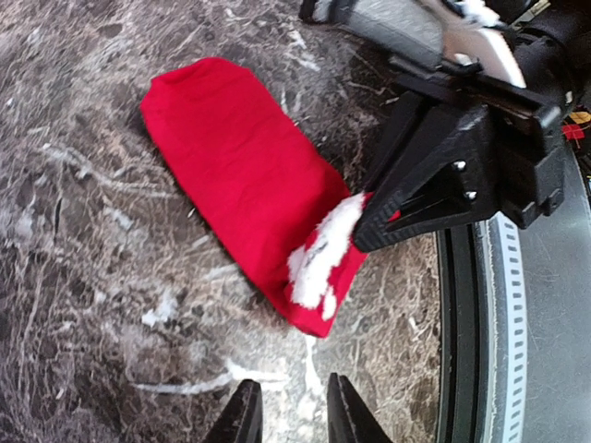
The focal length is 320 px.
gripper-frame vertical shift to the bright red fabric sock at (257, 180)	4 cm up
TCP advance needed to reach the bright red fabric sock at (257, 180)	9 cm
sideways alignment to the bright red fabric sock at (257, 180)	2 cm left
